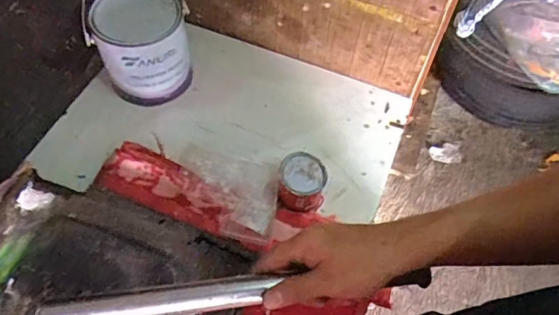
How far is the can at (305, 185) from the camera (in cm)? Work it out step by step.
Edge pixels: (302, 151), (302, 212)
Physical span ~ 9.5 cm
Apparent span = 212 - 151 = 61 px
Focal length ~ 470 px
Distance from the camera = focal length * physical span / apparent span = 470 * 9.5 / 61 = 73.2 cm
